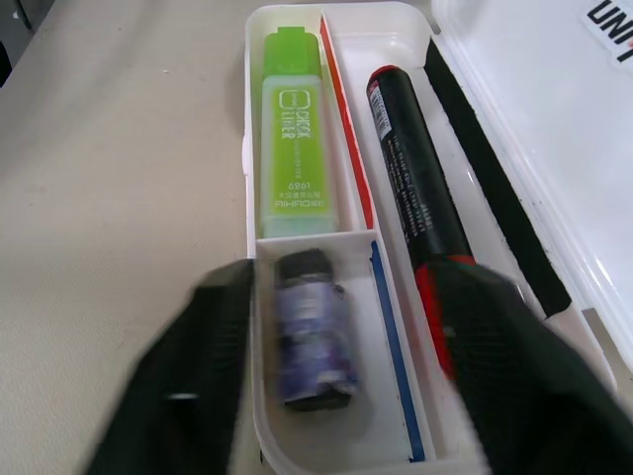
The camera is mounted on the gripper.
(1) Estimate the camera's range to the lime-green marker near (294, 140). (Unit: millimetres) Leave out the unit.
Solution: 144
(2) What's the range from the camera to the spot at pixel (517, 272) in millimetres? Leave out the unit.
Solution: 132
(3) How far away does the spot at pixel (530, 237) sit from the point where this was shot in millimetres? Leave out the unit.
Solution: 129
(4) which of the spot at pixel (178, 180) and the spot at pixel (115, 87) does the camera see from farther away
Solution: spot at pixel (115, 87)
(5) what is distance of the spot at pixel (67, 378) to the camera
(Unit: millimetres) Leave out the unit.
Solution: 120
